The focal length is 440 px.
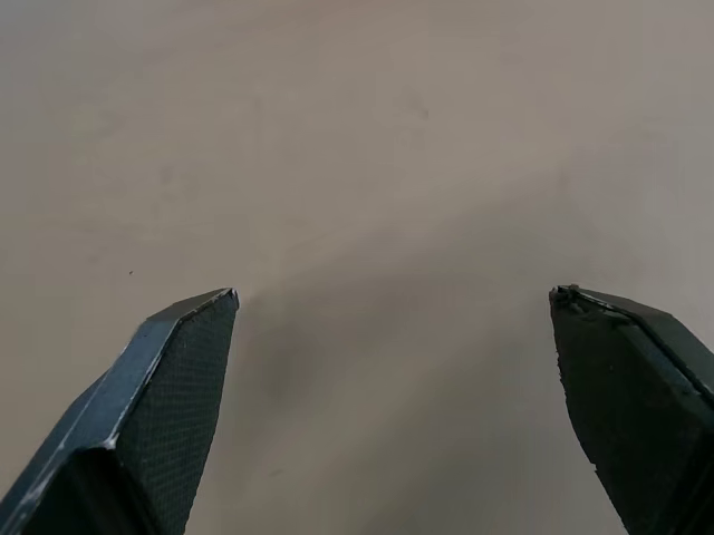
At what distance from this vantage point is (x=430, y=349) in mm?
101

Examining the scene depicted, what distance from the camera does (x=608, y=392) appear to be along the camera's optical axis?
0.245 ft

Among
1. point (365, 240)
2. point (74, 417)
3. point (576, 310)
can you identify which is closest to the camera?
point (74, 417)

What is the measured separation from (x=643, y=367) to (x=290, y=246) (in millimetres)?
86

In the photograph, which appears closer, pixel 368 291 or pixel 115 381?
pixel 115 381

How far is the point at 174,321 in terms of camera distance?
0.072 meters

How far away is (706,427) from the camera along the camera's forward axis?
56 millimetres

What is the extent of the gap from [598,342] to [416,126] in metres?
0.092

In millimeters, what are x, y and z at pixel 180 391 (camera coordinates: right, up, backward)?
(-28, -20, -71)

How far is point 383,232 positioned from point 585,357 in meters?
0.060

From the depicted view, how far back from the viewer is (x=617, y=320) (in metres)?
0.074

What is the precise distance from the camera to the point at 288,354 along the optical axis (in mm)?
103

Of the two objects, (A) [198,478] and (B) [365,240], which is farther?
(B) [365,240]

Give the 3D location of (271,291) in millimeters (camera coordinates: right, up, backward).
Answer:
(-21, -6, -115)

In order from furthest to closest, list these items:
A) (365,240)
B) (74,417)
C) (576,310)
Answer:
1. (365,240)
2. (576,310)
3. (74,417)

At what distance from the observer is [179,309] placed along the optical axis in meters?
0.081

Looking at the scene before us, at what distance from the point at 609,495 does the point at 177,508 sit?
7.0cm

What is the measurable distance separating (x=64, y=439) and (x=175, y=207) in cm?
8.7

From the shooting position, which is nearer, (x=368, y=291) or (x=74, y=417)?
(x=74, y=417)

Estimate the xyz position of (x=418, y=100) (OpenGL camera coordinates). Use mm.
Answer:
(23, 57, -151)

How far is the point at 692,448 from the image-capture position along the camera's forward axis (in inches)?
2.27

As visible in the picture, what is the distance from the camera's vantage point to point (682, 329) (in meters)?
0.068
